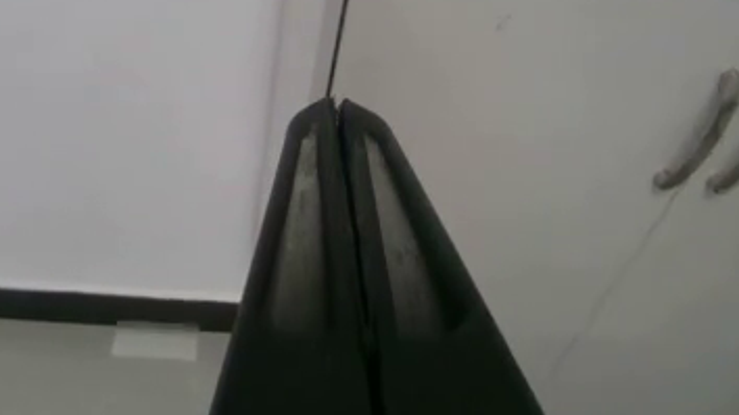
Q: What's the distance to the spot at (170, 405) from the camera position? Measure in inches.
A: 32.3 inches.
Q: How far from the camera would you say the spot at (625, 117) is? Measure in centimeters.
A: 38.6 centimeters.
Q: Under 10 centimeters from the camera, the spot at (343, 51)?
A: No.
